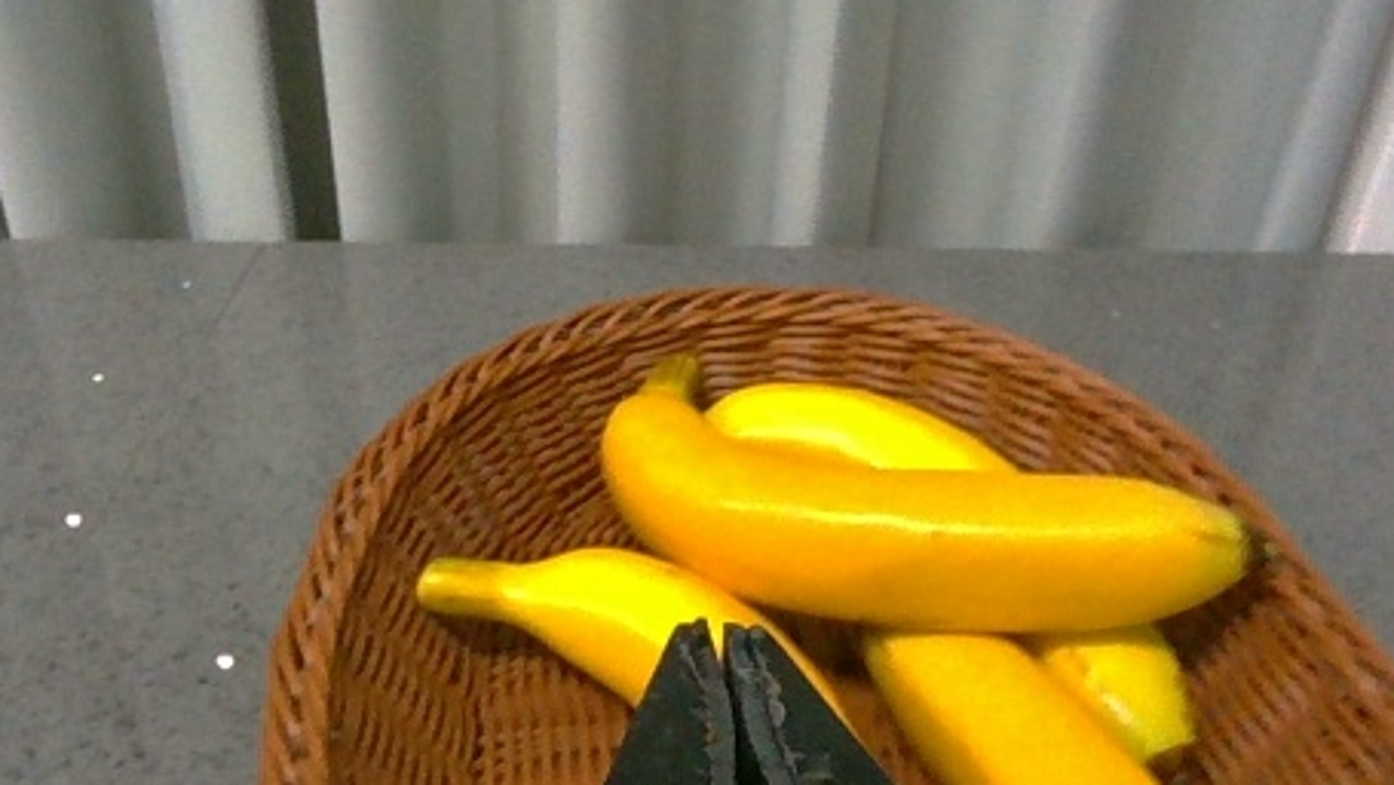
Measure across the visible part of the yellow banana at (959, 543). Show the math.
Real size ~ 16.6 cm
Edge pixels: (603, 448), (1192, 606)
Apparent size = sqrt((1192 - 603)**2 + (606 - 448)**2) = 610 px
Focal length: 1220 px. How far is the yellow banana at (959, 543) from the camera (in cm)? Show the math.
Depth = focal length * real size / apparent size = 1220 * 16.6 / 610 = 33.2 cm
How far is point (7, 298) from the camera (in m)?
0.577
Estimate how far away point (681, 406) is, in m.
0.385
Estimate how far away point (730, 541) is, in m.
0.336
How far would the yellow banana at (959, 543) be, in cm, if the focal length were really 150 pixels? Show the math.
Depth = focal length * real size / apparent size = 150 * 16.6 / 610 = 4.1 cm
